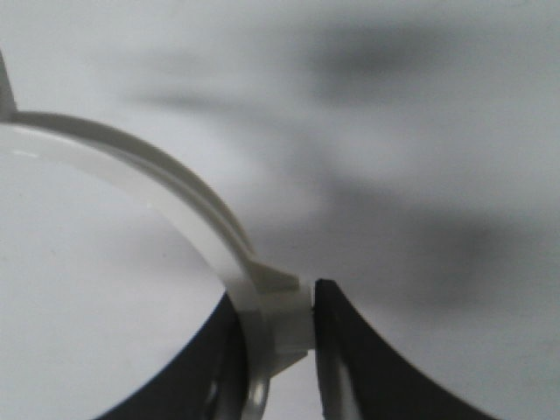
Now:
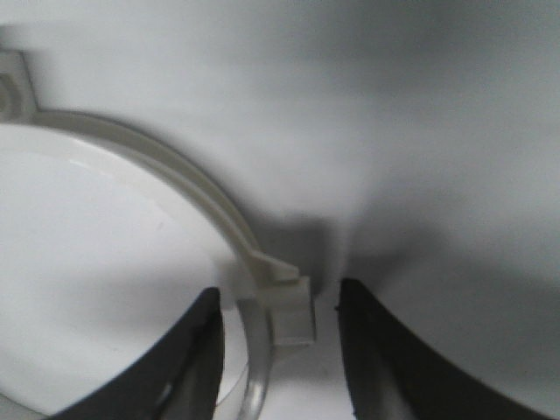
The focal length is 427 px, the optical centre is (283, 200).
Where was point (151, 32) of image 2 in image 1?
out of view
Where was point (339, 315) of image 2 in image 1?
on the gripper
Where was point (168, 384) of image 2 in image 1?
on the gripper
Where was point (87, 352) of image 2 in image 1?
out of view
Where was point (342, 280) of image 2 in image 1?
on the gripper
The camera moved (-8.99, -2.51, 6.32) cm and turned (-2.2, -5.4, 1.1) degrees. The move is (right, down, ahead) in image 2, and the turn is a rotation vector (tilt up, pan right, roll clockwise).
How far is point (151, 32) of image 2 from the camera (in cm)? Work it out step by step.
Match in image 1: out of view, so can't triangulate
Depth by eye ≈ 10.4 cm
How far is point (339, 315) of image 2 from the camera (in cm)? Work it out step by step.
Match in image 1: it moves with the camera, so can't triangulate
Depth by eye ≈ 11.7 cm
